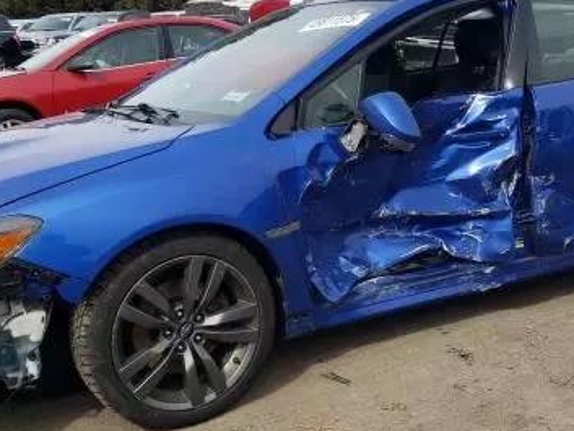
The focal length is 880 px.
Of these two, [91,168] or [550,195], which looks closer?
[91,168]

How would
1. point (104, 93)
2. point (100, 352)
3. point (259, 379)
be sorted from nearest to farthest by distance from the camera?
point (100, 352)
point (259, 379)
point (104, 93)

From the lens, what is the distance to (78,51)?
857cm

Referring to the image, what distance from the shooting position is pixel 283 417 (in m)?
3.38

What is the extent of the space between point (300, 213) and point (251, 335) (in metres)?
0.51

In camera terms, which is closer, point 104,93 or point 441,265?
point 441,265

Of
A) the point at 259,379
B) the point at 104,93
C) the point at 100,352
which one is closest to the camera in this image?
the point at 100,352

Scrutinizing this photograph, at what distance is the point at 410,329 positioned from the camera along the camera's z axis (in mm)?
4146

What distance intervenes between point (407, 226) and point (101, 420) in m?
1.50

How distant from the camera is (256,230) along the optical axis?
330 centimetres

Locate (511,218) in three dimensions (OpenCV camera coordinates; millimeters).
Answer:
(1013, 14, 3932)

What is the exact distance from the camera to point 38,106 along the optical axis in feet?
27.2

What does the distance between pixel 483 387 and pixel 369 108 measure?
1.21 meters

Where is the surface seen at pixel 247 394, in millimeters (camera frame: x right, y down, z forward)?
(-157, 723, 3551)

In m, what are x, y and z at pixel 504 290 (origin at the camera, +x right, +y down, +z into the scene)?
(1.15, 0.40, 4.62)

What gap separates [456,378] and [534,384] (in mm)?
313

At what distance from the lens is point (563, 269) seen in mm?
4203

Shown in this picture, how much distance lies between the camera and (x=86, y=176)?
313 centimetres

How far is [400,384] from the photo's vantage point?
3595 millimetres

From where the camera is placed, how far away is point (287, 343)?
409 centimetres

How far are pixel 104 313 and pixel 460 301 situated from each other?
2.09m

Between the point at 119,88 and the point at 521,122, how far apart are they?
5.42 m

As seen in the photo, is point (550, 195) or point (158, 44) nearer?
point (550, 195)
